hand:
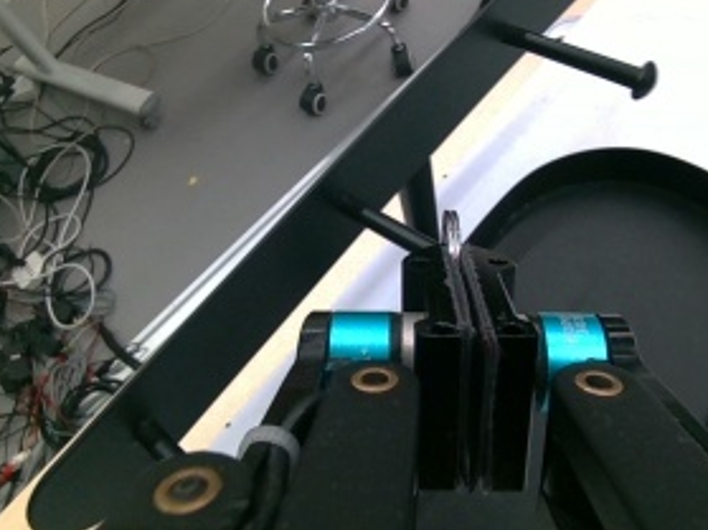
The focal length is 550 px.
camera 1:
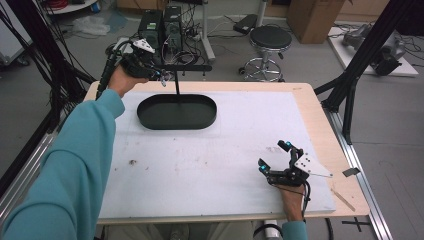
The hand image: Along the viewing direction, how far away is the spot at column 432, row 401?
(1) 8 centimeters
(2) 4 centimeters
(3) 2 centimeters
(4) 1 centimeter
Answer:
1
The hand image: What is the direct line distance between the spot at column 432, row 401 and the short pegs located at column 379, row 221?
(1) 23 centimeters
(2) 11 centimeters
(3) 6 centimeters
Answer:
3
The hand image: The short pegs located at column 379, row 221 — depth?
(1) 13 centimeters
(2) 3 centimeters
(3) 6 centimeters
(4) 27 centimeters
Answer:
1
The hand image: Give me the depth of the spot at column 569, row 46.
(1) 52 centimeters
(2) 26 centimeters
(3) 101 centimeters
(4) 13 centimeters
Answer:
4
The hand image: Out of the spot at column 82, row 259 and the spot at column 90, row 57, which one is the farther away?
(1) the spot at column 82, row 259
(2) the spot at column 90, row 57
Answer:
2
